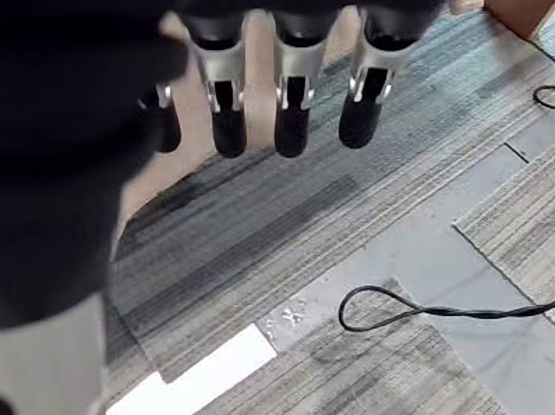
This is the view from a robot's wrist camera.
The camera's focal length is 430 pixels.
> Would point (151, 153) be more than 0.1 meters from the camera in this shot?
No.
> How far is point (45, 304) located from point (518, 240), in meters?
About 0.728 meters.
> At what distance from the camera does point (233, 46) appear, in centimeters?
Depth: 16.4 centimeters.
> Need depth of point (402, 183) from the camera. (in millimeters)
Estimated at 720 millimeters.
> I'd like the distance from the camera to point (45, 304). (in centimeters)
Roughly 7.0 centimeters.
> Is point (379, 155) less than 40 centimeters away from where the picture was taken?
No.
